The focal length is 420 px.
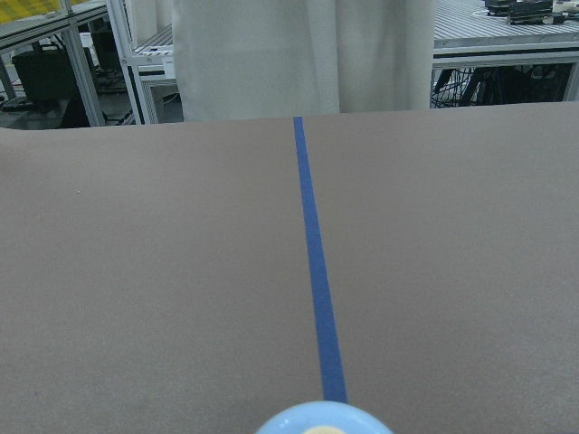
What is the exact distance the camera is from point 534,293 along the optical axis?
23.9 cm

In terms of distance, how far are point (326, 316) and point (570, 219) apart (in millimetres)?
200

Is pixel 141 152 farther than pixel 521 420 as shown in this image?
Yes

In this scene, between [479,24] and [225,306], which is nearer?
[225,306]

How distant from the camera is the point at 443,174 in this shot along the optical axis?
369 mm

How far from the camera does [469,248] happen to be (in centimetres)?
27.9

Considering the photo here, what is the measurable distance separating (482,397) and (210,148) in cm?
34.9

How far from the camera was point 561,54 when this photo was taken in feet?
3.24

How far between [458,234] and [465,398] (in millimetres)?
132

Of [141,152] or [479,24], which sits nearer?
[141,152]

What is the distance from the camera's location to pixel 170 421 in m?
0.19

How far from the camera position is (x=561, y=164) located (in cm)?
37.5

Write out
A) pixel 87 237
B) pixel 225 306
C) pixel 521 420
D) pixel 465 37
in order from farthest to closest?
pixel 465 37 → pixel 87 237 → pixel 225 306 → pixel 521 420

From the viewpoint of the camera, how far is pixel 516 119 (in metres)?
0.47

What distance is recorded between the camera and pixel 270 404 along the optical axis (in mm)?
190

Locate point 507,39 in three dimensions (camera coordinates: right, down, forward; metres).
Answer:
(0.514, -0.423, 0.984)

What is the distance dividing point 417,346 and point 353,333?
33 mm

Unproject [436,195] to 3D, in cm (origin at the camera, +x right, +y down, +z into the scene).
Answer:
(11.9, -1.9, 34.0)

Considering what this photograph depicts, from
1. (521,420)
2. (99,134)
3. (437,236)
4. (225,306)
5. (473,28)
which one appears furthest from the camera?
(473,28)

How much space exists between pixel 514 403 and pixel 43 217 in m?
0.35

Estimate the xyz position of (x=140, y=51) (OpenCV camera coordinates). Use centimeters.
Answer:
(-39.0, -43.9, 109.8)

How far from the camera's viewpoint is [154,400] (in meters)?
0.20
